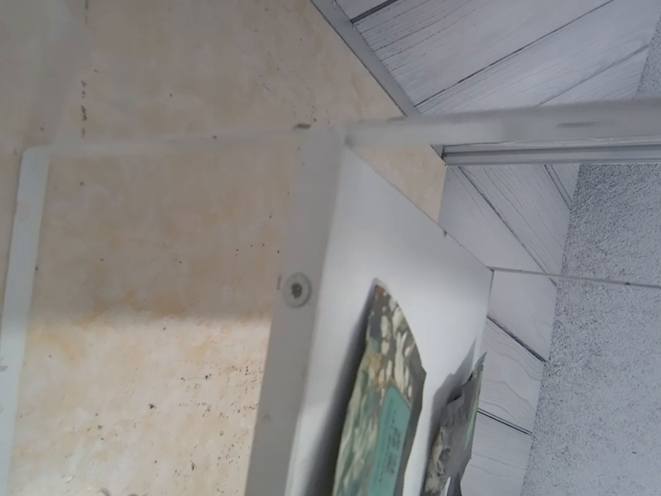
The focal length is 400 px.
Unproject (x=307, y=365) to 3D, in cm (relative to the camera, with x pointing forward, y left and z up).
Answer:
(9.4, 0.6, -2.7)

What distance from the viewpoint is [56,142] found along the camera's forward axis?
0.180m

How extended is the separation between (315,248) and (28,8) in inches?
6.98

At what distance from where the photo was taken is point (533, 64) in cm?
54.3

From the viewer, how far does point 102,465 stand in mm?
213

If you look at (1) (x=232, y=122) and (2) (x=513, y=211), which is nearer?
(1) (x=232, y=122)

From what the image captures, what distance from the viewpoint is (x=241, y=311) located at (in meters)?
0.317

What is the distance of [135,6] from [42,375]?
0.623 feet

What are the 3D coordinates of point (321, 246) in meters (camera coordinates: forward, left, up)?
(0.097, 0.003, 0.000)

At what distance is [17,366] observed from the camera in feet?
0.552

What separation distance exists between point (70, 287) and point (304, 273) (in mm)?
160

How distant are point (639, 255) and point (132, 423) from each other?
2.595 feet

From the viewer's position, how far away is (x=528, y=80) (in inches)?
22.89

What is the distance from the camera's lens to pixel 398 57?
0.521m

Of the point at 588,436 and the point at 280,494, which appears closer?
the point at 280,494

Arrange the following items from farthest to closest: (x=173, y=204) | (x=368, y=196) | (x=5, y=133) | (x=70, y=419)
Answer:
(x=173, y=204), (x=70, y=419), (x=5, y=133), (x=368, y=196)

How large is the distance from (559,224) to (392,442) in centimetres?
73.7

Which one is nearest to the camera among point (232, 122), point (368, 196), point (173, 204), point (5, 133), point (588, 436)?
point (368, 196)

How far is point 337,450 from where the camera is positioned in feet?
0.365

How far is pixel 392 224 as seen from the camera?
0.435 ft

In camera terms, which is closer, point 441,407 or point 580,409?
point 441,407

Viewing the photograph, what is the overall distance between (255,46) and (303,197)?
0.245 m

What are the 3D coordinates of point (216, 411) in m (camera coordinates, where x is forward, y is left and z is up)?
(0.300, 0.092, -0.123)
